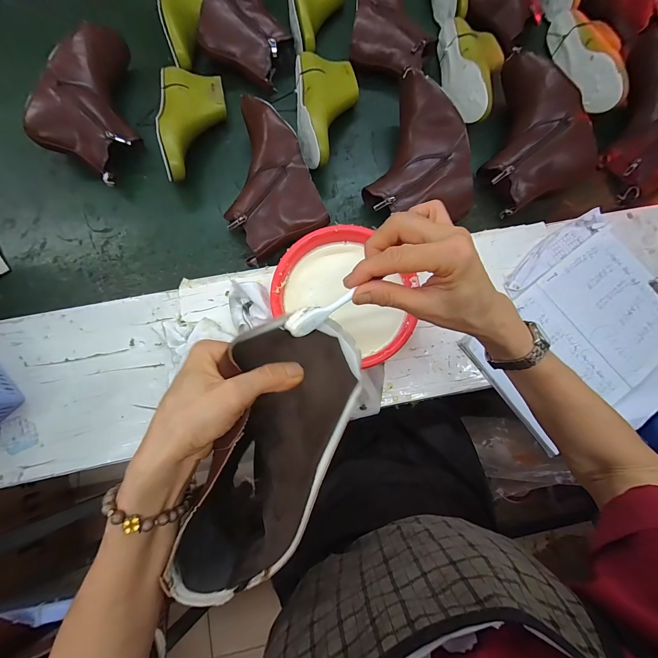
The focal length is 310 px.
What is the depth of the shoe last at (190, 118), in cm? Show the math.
Opposite edges: (189, 71), (177, 181)
True size ≈ 19.4 cm
Apparent size = √((189 − 177)² + (181 − 71)²) = 111 px
Depth = focal length × true size ÷ apparent size = 310 × 19.4 ÷ 111 = 54.2 cm
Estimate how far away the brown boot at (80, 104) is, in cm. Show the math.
Opposite edges: (112, 29), (47, 149)
True size ≈ 24.1 cm
Apparent size = √((112 − 47)² + (149 − 29)²) = 136 px
Depth = focal length × true size ÷ apparent size = 310 × 24.1 ÷ 136 = 54.9 cm
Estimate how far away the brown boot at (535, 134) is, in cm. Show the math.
Opposite edges: (519, 50), (517, 211)
True size ≈ 26.6 cm
Apparent size = √((519 − 517)² + (211 − 50)²) = 161 px
Depth = focal length × true size ÷ apparent size = 310 × 26.6 ÷ 161 = 51.2 cm
